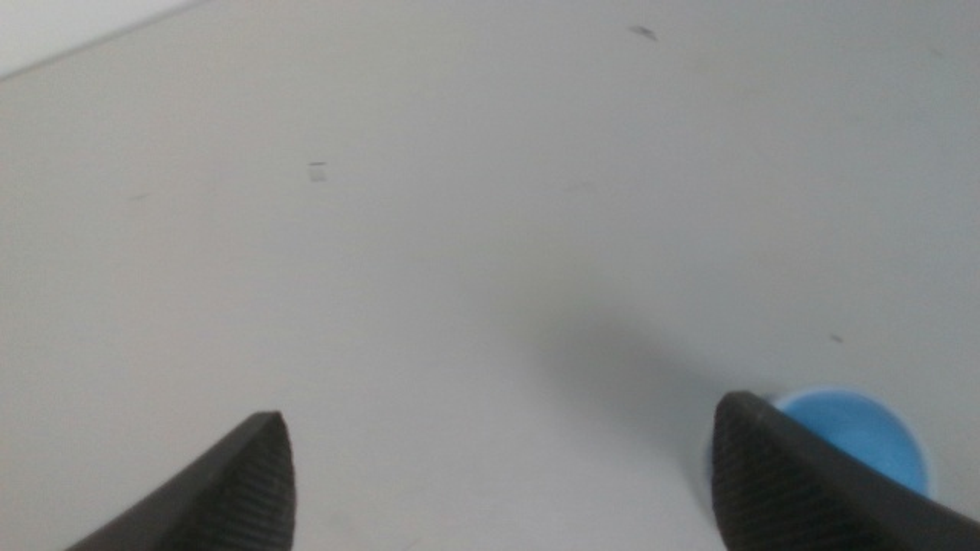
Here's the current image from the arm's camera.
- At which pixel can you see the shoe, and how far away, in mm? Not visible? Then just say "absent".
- absent
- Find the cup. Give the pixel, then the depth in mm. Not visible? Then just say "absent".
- (861,438), 362 mm
